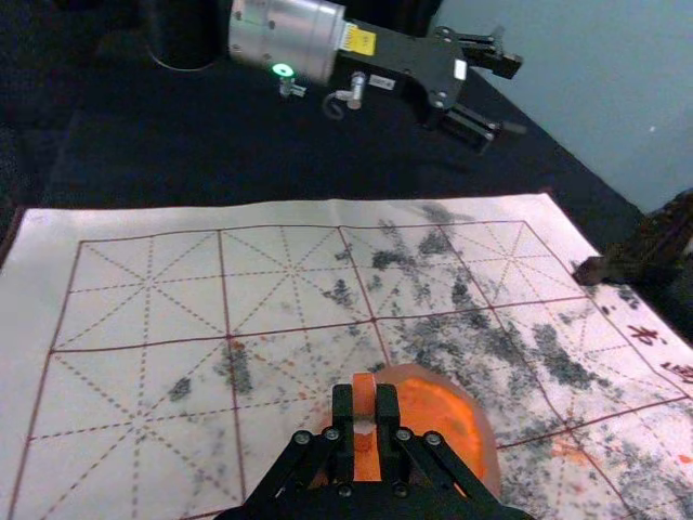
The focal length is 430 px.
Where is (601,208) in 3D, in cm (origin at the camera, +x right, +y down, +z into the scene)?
(28.5, -5.7, 46.8)

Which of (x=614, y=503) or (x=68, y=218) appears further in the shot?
(x=68, y=218)

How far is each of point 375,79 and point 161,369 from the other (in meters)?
0.244

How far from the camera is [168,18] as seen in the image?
0.289 m

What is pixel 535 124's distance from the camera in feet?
2.009

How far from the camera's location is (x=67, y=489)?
0.647ft

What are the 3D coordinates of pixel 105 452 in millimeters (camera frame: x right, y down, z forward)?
(-119, 96, 211)

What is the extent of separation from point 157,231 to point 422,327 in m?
0.213

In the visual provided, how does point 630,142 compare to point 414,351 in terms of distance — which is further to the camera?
point 630,142

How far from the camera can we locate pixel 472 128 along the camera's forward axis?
0.300 metres

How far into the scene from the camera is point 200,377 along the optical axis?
24.8 cm

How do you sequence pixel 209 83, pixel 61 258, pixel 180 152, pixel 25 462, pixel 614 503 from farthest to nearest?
pixel 209 83
pixel 180 152
pixel 61 258
pixel 614 503
pixel 25 462

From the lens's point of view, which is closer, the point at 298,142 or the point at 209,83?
the point at 298,142

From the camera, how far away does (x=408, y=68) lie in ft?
1.010

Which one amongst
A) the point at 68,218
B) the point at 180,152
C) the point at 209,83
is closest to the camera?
the point at 68,218

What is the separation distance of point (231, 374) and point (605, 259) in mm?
313

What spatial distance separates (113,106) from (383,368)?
0.398m

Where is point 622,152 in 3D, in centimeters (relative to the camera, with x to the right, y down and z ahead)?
(32.7, -12.7, 49.7)

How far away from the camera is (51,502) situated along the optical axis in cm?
19.3

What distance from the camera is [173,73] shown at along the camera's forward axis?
52.8 cm

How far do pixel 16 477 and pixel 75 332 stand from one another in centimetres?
8.2

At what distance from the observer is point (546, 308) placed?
0.341 m

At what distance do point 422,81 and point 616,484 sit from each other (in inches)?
11.07
